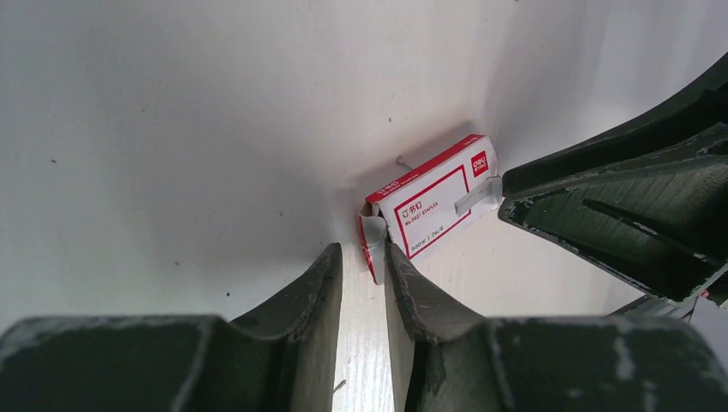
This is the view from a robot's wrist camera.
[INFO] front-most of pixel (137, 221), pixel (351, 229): pixel (137, 221)
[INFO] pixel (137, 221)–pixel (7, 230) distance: 2.8cm
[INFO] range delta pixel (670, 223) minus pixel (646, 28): -11.0cm
